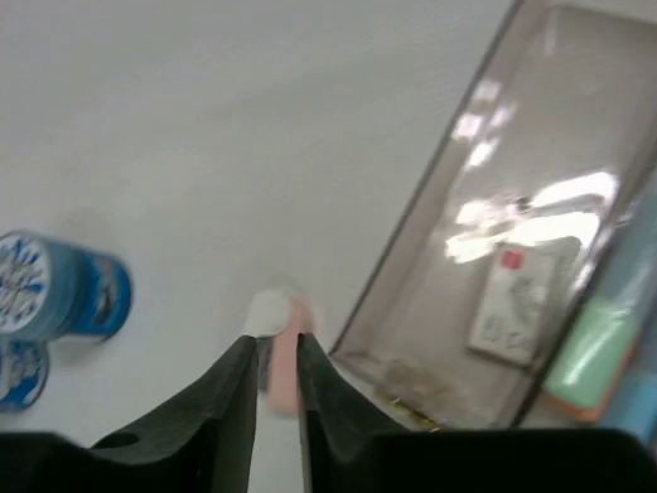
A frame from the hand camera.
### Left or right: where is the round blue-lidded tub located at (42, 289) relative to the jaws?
left

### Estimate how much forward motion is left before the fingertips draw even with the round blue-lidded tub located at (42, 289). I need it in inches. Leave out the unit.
3.7

